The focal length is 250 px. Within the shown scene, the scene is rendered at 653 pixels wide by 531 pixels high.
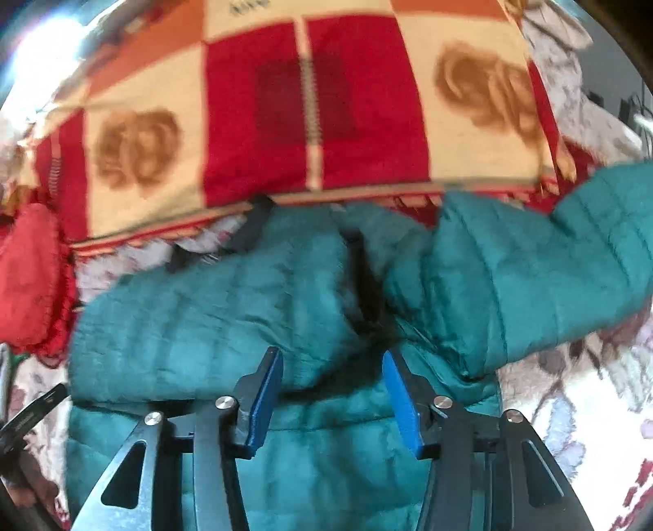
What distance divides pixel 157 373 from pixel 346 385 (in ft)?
0.439

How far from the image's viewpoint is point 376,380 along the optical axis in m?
0.135

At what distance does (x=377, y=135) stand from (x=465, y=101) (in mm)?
131

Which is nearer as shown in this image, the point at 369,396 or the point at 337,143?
the point at 369,396

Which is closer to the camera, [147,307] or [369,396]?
[369,396]

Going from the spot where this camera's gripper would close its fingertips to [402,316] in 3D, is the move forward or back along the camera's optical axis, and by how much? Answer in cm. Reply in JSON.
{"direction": "forward", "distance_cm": 2.6}

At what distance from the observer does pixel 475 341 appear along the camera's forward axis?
0.116 metres

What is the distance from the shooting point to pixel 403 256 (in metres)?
0.179

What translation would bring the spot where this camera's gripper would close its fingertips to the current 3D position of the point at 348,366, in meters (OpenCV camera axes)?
(0.011, 0.009, 0.016)

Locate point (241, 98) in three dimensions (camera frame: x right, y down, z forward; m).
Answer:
(-0.109, -0.238, 0.233)

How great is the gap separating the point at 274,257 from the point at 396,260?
9.9 cm

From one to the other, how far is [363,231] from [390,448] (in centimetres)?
18.0

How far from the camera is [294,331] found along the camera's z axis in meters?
0.156

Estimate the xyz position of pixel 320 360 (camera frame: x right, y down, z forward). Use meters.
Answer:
(-0.005, 0.040, 0.139)

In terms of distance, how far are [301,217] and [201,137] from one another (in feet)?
0.578

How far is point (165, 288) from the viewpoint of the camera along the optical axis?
0.689ft

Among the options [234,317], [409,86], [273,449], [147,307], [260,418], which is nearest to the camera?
[260,418]

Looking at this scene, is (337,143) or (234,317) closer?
(234,317)

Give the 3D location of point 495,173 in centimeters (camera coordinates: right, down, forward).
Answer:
(20.0, -13.9, 23.1)

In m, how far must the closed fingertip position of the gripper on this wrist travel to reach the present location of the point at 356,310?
0.031

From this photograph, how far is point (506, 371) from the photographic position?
138 millimetres

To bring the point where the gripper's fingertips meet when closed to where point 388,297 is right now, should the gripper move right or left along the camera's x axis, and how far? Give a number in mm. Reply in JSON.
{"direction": "right", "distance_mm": 39}

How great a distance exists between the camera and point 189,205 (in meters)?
0.274

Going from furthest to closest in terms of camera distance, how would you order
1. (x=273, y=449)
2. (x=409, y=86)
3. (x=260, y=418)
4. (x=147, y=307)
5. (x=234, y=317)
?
(x=409, y=86), (x=147, y=307), (x=234, y=317), (x=273, y=449), (x=260, y=418)

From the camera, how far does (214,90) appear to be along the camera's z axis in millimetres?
224

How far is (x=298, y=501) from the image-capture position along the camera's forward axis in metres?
0.096

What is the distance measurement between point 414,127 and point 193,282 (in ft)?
0.960
